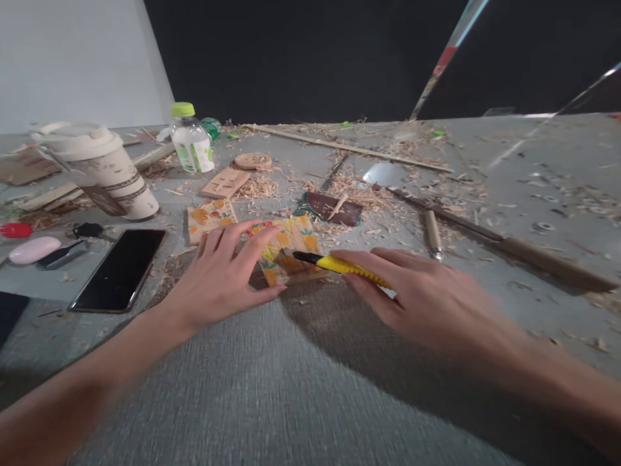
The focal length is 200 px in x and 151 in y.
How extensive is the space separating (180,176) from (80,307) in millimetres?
372

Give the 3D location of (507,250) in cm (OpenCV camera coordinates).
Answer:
(28.4, 3.5, 38.8)

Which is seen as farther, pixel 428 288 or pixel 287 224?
pixel 287 224

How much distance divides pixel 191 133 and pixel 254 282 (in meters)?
0.371

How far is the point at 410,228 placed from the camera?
0.396 m

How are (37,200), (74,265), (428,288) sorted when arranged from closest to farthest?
(428,288), (74,265), (37,200)

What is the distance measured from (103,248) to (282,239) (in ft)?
0.967

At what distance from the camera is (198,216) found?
0.318 metres

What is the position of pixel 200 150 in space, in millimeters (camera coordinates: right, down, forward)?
(-212, -216, 358)

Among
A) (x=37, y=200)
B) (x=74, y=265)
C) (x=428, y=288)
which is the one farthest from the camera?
(x=37, y=200)

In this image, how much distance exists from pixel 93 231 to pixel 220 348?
0.333m

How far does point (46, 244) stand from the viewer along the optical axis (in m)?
0.229

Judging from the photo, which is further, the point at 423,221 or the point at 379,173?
the point at 379,173

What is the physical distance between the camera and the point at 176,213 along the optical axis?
0.332 m

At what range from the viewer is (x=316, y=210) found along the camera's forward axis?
389 mm

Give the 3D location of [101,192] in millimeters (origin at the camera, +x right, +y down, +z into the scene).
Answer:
(-284, -75, 220)

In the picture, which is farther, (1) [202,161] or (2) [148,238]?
(1) [202,161]

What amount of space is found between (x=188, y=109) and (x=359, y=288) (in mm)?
443

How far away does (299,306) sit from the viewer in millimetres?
261

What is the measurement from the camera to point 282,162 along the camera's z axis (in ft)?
1.638

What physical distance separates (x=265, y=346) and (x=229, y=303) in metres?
0.081

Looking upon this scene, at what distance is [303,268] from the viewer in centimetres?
27.0

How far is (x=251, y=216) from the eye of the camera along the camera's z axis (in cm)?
35.7
